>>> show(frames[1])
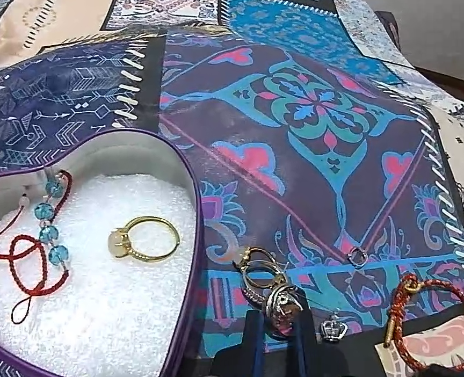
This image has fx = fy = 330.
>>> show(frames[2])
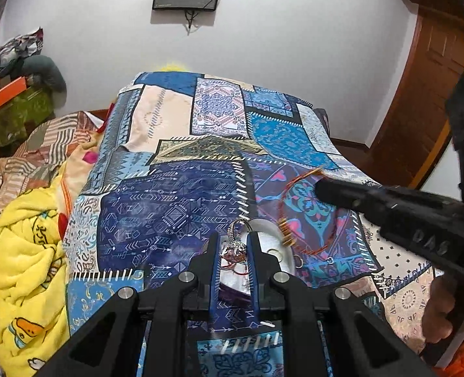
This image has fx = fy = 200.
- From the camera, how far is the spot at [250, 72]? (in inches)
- 49.5 inches
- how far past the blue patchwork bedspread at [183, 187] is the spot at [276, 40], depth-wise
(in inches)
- 32.5 inches
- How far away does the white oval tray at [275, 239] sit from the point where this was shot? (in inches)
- 8.5 inches
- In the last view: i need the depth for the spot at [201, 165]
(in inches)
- 11.6 inches
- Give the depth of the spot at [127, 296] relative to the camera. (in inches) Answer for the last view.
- 2.4 inches
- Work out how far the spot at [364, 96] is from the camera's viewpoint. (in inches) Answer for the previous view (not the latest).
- 8.7 inches
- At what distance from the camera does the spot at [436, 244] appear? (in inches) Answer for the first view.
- 6.7 inches
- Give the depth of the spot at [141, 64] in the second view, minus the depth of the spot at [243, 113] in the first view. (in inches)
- 34.6 inches
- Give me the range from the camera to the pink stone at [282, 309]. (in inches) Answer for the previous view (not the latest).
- 4.9 inches
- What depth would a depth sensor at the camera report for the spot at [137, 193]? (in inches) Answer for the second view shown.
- 9.6 inches
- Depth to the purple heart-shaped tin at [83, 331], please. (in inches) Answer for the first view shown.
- 3.2 inches
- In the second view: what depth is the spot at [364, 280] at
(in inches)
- 8.5 inches
